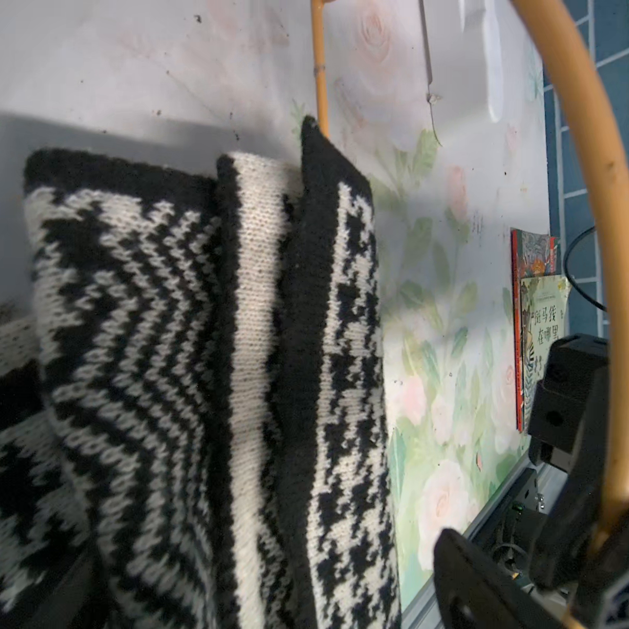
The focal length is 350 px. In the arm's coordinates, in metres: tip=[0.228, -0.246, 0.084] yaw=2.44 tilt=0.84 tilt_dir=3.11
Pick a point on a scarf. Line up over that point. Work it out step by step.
Scarf: pixel (194, 354)
Where the gripper would land: (236, 511)
Gap right in the image ≈ -0.011 m
Gap up in the image ≈ 0.046 m
Image right, in the arm's axes = (cos(yaw), sin(yaw)) = (cos(2.44), sin(2.44)) = (-0.764, 0.645)
Image up, in the arm's axes = (-sin(yaw), cos(yaw)) = (-0.645, -0.764)
Move = gap right * image right + gap up * image up = -0.011 * (-0.764, 0.645) + 0.046 * (-0.645, -0.764) = (-0.021, -0.042) m
Target = tip + move = (0.228, -0.246) + (-0.021, -0.042) = (0.207, -0.288) m
Length of the move = sqrt((-0.021)^2 + (-0.042)^2) = 0.047 m
Lined up before moving (within 0.02 m)? 0.047 >= 0.02, so no
